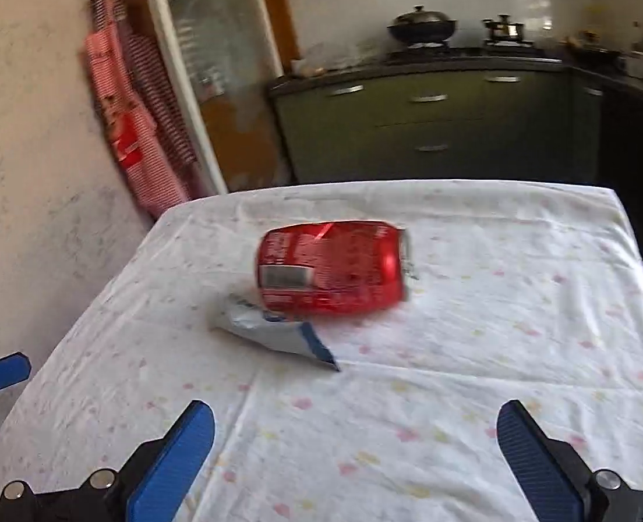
- Q: distance between the tube @ (280, 334) and the can @ (332, 267)?
- 59 millimetres.
- Q: distance between point (500, 146) and point (532, 325)?
- 1363 millimetres.
- Q: distance between point (604, 122) and point (489, 151)?
- 537 millimetres.
- Q: distance between point (508, 334) and point (412, 254)?
- 124 millimetres.
- distance from camera to the can @ (332, 267)?
- 248 millimetres.
- What is the depth value of the tube @ (280, 334)?
- 246 millimetres.
- Depth of point (532, 325) from the viewer?
- 216 millimetres.
